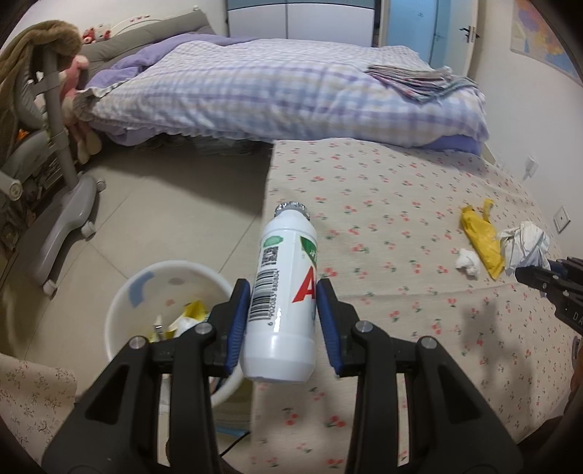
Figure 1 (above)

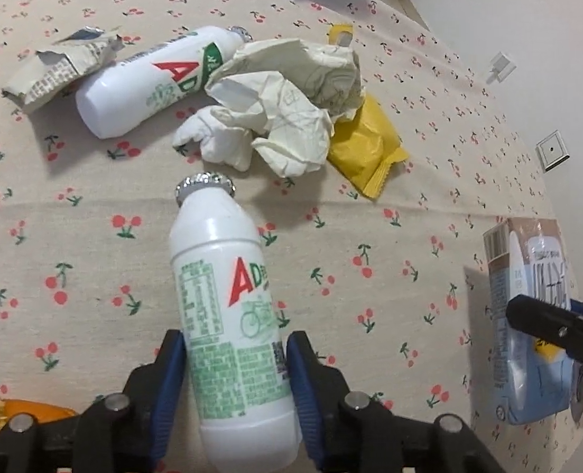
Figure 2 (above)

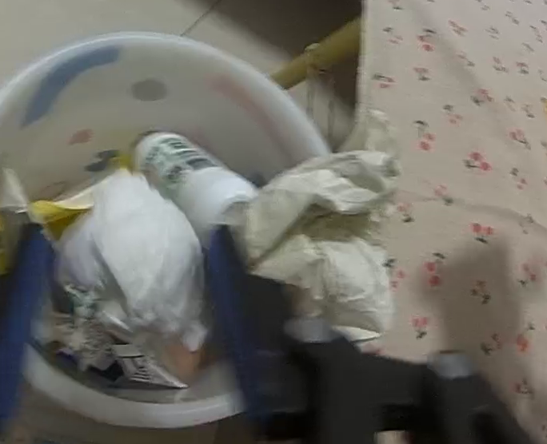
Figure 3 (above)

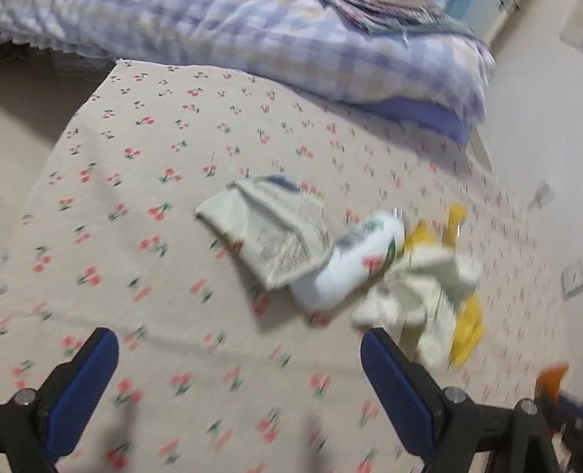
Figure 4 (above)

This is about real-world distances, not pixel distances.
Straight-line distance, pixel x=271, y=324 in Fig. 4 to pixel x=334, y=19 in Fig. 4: 0.350 m.
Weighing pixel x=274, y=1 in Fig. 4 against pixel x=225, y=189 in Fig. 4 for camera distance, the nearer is pixel x=225, y=189 in Fig. 4.
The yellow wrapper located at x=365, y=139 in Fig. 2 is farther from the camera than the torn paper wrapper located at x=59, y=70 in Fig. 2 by 0.080 m.
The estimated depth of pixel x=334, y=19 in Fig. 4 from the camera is 0.309 m.
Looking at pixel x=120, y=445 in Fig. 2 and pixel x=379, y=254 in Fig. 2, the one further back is pixel x=379, y=254 in Fig. 2.
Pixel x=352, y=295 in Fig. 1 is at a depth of 0.215 m.
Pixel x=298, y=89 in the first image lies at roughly 0.437 m from the camera.
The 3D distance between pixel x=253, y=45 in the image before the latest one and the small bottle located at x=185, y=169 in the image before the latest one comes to 0.475 m.
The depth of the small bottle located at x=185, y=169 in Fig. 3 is 0.237 m.
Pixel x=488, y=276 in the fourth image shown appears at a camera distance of 0.315 m.
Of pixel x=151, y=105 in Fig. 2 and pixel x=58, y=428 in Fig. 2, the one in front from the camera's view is pixel x=58, y=428 in Fig. 2.
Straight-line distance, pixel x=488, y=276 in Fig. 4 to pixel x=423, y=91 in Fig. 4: 0.229 m.
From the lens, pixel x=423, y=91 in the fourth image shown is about 0.321 m away.
